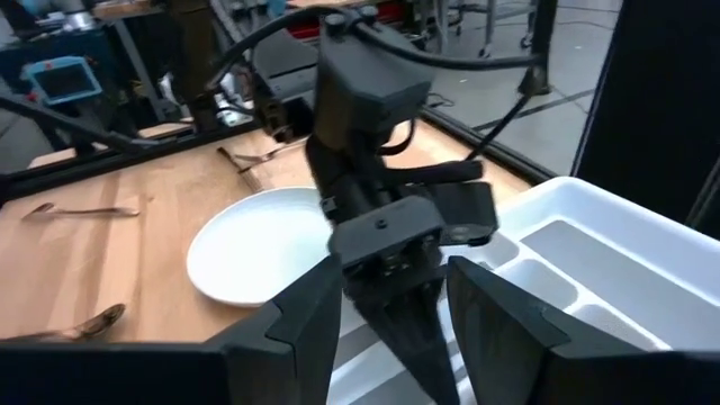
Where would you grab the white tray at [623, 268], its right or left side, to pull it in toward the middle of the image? left
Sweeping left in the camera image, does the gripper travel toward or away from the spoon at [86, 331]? toward
